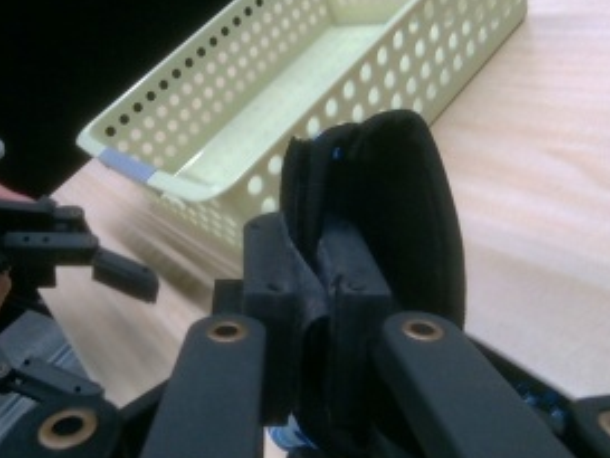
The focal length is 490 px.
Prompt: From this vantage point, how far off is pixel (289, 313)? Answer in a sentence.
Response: Pixel (289, 313) sits about 3.1 inches away.

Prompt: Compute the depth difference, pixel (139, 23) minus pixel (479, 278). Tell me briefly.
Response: Around 18.3 inches, I think.

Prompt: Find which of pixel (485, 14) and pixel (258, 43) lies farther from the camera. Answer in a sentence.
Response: Pixel (258, 43) lies farther out.

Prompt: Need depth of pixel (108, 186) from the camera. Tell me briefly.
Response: Around 17.9 inches.

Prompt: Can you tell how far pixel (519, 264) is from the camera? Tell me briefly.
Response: Estimated at 9.2 inches.

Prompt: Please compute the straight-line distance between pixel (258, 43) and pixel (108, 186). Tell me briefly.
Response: approx 7.8 inches

